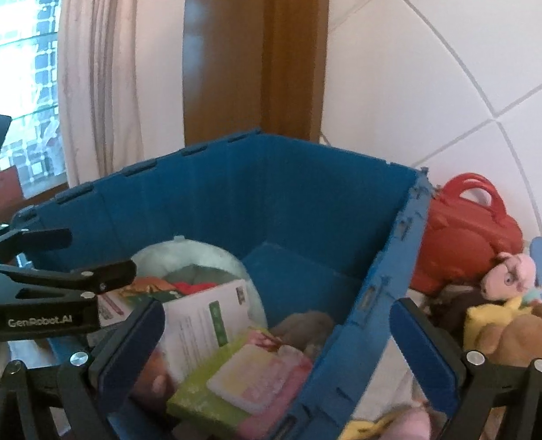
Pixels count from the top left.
viewer distance to the surface at (392,95) (cm) = 56.5
depth margin the surface at (245,151) over the surface at (240,267) (cm) = 13.7
depth margin the surface at (111,97) over the surface at (53,279) (cm) = 93.2
distance camera to the surface at (363,246) (cm) = 59.2
